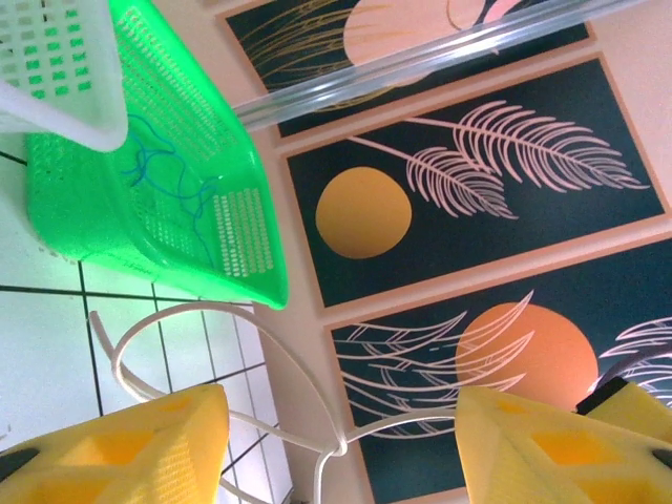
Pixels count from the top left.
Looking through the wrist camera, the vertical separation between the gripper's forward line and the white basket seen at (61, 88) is 2.0 inches up.
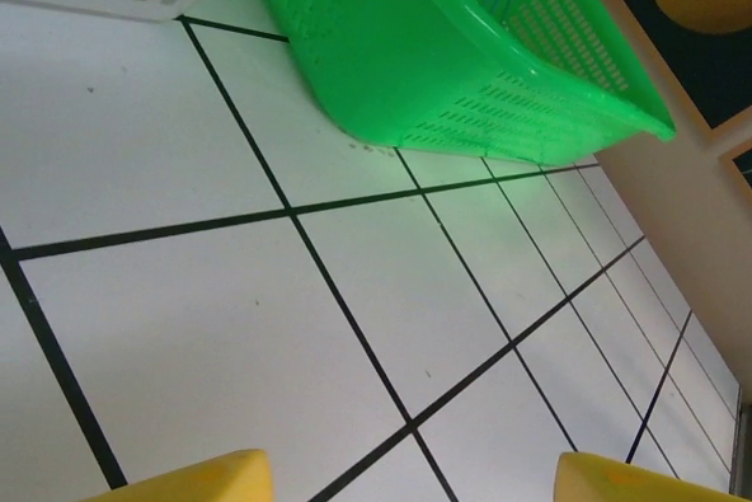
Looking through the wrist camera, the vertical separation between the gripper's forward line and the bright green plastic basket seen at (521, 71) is 2.5 inches up.
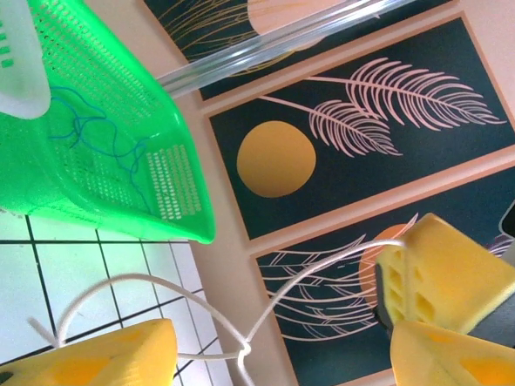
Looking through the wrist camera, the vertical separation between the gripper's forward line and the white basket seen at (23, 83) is 1.8 inches up.
